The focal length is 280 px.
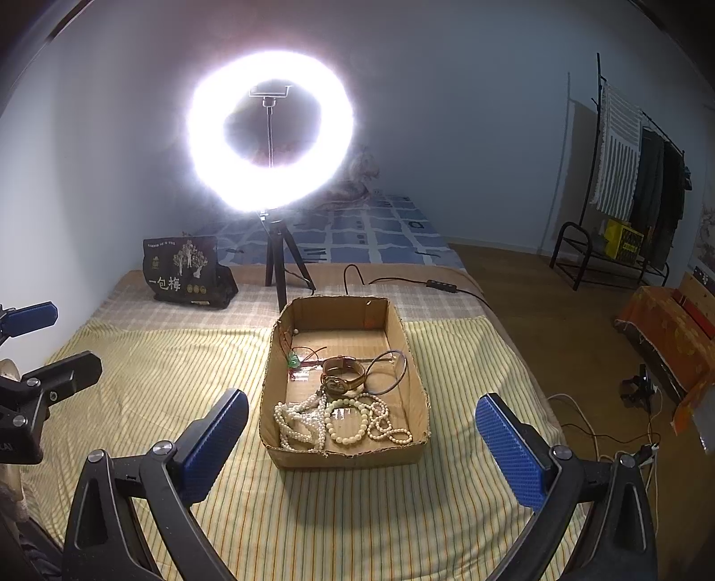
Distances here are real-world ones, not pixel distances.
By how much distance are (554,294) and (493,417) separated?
5.460 ft

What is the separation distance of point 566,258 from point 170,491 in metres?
2.533

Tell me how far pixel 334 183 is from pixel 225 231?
0.515 meters

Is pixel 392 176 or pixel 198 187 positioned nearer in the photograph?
pixel 198 187

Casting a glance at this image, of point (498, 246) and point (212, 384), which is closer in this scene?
point (212, 384)

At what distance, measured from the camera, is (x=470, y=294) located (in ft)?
1.933

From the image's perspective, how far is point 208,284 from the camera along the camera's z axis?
1.595ft

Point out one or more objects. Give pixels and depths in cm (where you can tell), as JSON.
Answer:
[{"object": "striped yellow cloth", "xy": [148, 371], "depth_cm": 35.7}, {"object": "ring light", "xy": [271, 130]}, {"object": "black snack bag", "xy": [186, 273], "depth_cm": 48.6}, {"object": "clothes rack", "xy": [626, 179]}, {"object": "watch", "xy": [342, 376]}, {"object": "thin bangle", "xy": [389, 371]}]

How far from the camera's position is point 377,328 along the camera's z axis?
47.1 cm

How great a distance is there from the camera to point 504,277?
4.820 ft

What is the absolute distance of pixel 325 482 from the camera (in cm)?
25.6

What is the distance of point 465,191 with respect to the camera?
162.1cm

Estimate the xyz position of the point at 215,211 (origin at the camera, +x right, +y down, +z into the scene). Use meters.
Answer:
(-0.701, -0.486, 1.147)

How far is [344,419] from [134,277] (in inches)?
28.56

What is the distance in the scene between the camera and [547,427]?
29.8cm

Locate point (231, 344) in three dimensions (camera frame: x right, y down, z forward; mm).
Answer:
(-214, 57, 425)

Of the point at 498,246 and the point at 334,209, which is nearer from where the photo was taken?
the point at 334,209

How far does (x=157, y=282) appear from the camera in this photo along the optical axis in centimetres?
49.9
